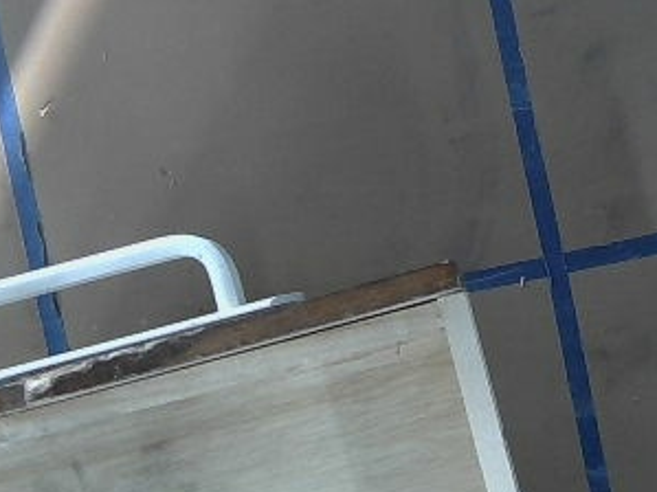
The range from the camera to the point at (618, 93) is 46.8 centimetres.
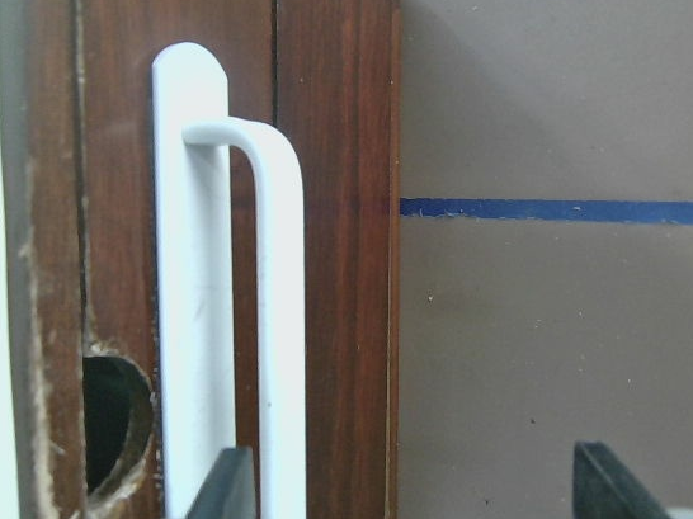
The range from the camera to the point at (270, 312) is 15.4 centimetres.
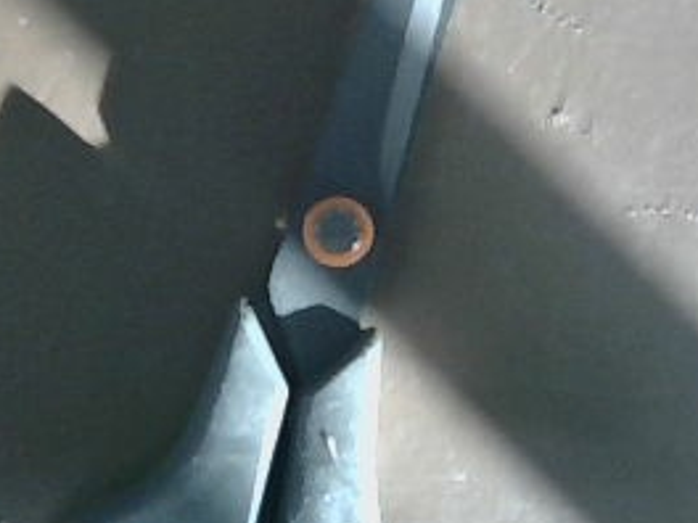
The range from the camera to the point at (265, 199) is 19.0 centimetres.
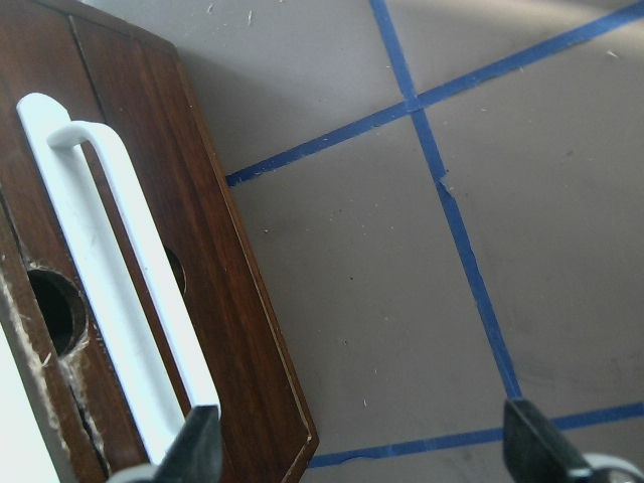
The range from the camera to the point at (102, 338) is 21.5 centimetres.
